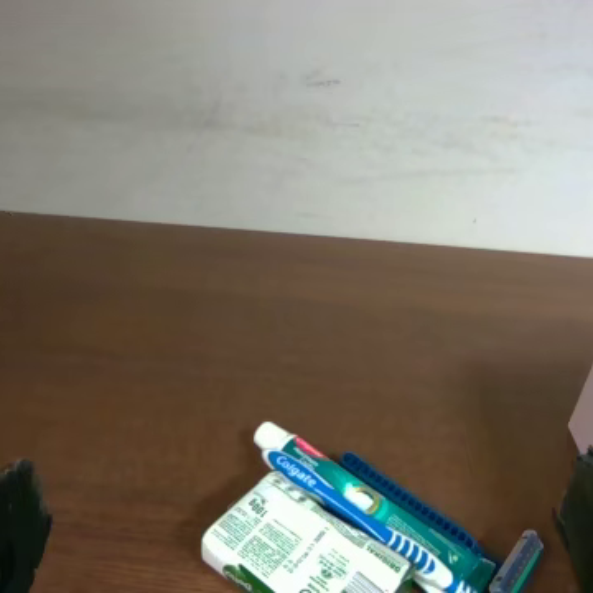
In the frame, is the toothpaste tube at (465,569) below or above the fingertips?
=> Below.
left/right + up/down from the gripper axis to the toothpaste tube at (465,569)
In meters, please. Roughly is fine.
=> Right by 0.08 meters; down by 0.16 meters.
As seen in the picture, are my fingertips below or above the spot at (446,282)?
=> Below.
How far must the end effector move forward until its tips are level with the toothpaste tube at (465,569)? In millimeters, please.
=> 103 millimeters.
